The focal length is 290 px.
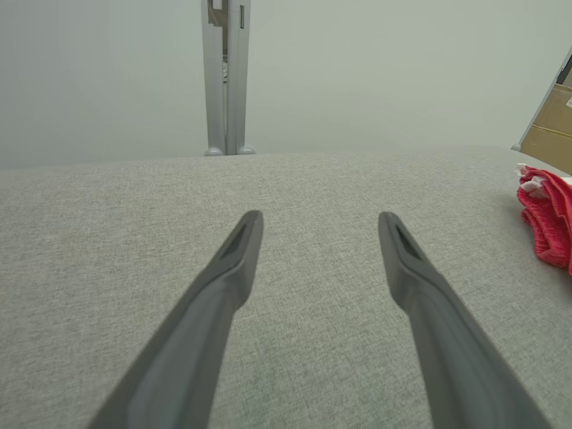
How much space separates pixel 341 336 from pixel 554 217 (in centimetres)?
23.1

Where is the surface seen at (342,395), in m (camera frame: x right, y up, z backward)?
(0.026, -0.083, -0.133)

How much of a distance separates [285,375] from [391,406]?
2.00 inches

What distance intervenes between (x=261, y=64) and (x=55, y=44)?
324 mm

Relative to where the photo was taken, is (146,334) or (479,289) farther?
(479,289)

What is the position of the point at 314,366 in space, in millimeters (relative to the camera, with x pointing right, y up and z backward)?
(15, -74, -142)

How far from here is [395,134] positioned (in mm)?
755

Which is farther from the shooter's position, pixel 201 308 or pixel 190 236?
pixel 190 236

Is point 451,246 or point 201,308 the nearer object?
point 201,308

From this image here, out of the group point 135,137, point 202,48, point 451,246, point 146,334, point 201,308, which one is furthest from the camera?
point 135,137

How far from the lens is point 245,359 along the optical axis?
143 millimetres

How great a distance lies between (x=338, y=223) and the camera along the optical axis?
233 millimetres

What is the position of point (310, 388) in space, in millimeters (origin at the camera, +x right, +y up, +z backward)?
(12, -80, -134)

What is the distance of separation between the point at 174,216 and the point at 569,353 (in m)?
0.277

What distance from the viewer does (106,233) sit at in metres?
0.204

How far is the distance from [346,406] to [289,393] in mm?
26

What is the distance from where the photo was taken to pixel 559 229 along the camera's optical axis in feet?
0.732

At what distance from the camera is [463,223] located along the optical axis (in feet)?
0.837

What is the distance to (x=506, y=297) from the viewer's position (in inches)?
7.47

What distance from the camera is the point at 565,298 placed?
19.4cm

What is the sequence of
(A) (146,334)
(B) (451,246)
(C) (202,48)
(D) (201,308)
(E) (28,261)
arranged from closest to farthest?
(D) (201,308)
(A) (146,334)
(E) (28,261)
(B) (451,246)
(C) (202,48)

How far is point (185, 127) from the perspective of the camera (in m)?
0.582

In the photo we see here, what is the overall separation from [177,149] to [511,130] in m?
1.030
